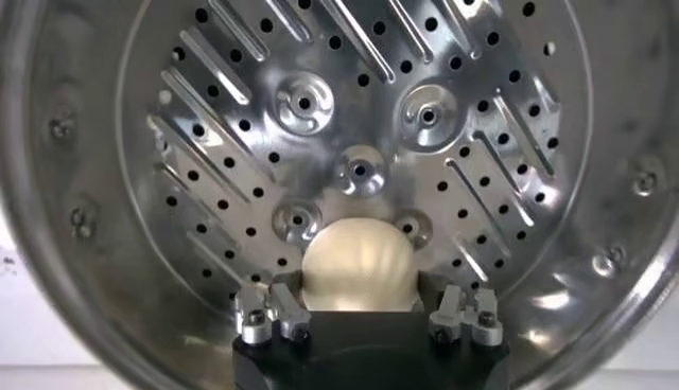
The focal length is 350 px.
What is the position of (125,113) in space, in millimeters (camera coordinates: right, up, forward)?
(-121, 46, 191)

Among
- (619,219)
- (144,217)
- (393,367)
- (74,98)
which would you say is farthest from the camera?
(144,217)

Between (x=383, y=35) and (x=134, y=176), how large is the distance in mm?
164

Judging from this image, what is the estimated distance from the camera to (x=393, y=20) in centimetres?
18.5

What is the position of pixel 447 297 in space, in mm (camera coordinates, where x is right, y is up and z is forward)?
(53, -51, 177)

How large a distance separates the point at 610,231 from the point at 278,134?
0.649 feet

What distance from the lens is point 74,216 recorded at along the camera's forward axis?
172mm

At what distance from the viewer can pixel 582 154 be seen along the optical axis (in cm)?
21.2

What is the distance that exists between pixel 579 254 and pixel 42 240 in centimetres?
28.4

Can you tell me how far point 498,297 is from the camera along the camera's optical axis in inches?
9.94

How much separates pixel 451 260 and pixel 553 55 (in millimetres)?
138

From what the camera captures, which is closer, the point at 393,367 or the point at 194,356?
the point at 393,367

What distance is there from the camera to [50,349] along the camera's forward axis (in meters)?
0.431

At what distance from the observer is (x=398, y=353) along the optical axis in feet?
0.454

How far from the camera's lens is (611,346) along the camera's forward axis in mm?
178

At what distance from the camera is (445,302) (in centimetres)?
17.0

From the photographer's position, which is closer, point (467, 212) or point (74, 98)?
point (74, 98)

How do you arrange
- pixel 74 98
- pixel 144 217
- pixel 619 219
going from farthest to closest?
pixel 144 217, pixel 619 219, pixel 74 98

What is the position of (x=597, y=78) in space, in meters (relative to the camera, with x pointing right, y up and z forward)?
(0.141, 0.065, 0.191)

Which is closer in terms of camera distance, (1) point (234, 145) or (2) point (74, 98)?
(2) point (74, 98)

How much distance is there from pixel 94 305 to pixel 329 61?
0.170 meters

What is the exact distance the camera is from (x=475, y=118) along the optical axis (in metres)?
0.204

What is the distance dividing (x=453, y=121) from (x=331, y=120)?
0.072 meters
